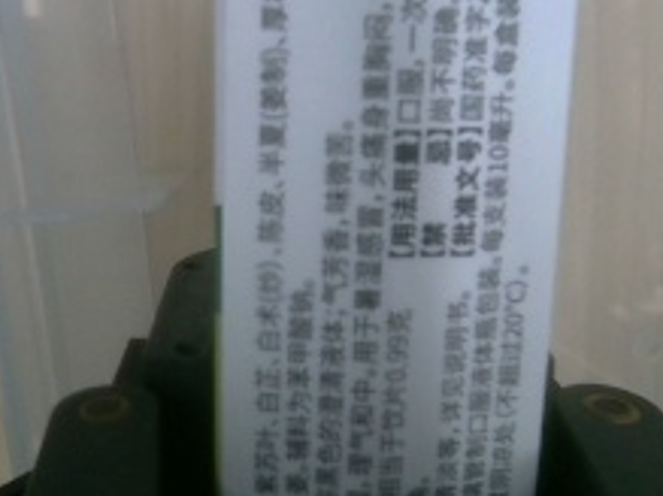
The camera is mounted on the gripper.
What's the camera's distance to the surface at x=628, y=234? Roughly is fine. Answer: I'd say 21cm.
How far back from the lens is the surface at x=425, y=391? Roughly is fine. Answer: 7cm or so.
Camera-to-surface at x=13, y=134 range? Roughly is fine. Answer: 17cm, roughly.
